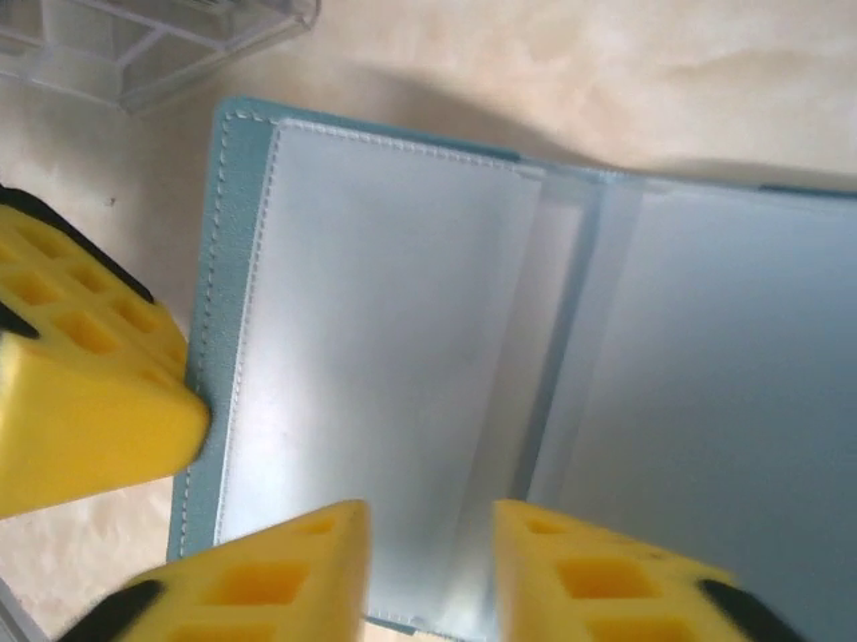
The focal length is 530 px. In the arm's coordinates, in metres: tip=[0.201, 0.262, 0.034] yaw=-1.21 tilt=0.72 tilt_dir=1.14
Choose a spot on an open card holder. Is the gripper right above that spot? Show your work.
Open card holder: pixel (390, 336)
Spot straight below the gripper: (480, 498)
Gap right in the image ≈ -0.014 m
Gap up in the image ≈ 0.033 m
Image right, in the arm's axes = (cos(yaw), sin(yaw)) = (cos(-1.21), sin(-1.21)) = (0.353, -0.936)
Image up, in the arm's axes = (-sin(yaw), cos(yaw)) = (0.936, 0.353)
Move = gap right × image right + gap up × image up = -0.014 × (0.353, -0.936) + 0.033 × (0.936, 0.353) = (0.026, 0.025) m
Target = tip + move = (0.201, 0.262) + (0.026, 0.025) = (0.227, 0.287) m
Distance to move = √(0.026² + 0.025²) = 0.036 m
Lined up (within 0.02 m)? 0.036 ≥ 0.02, so no
